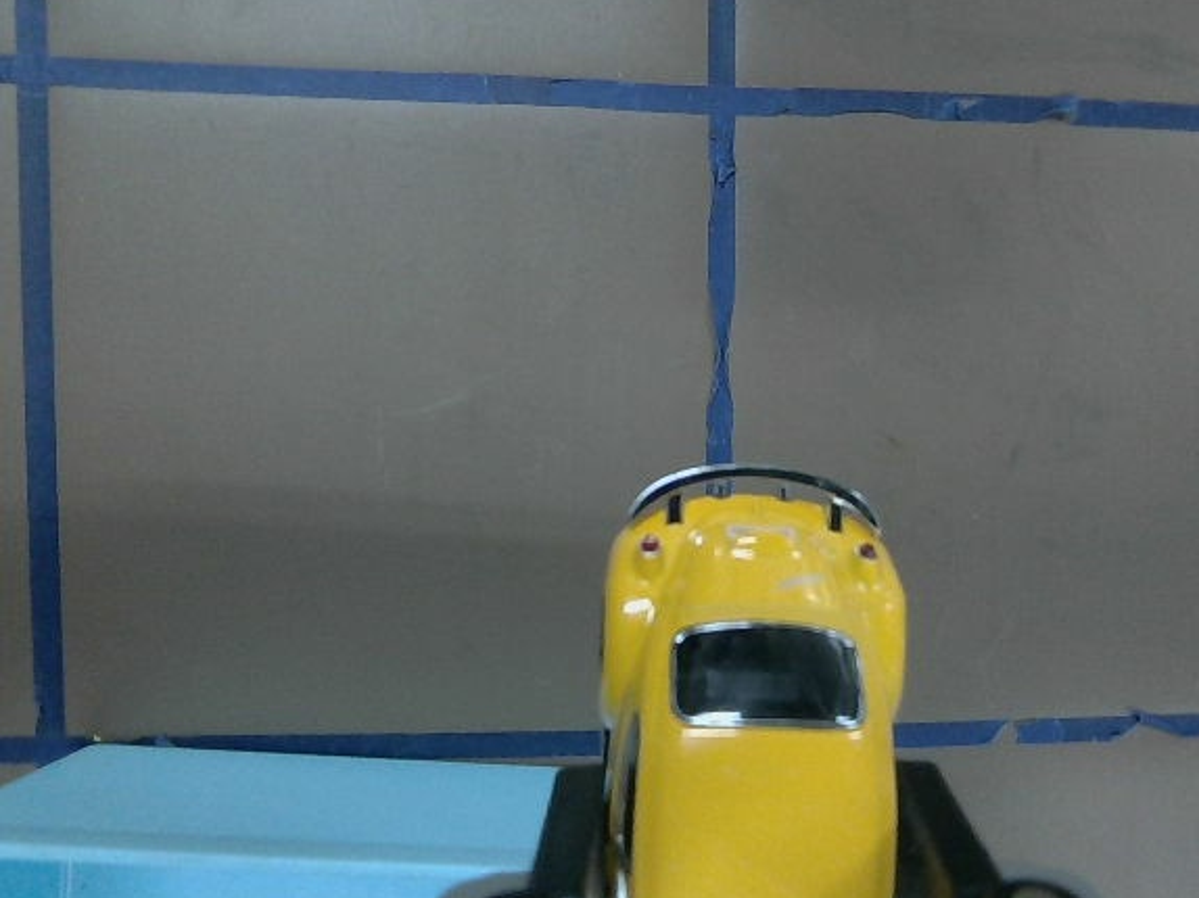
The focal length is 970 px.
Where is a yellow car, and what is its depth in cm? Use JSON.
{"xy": [755, 617], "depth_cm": 13.9}
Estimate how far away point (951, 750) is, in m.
0.376
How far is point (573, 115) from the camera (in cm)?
35.0
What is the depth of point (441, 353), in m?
0.351
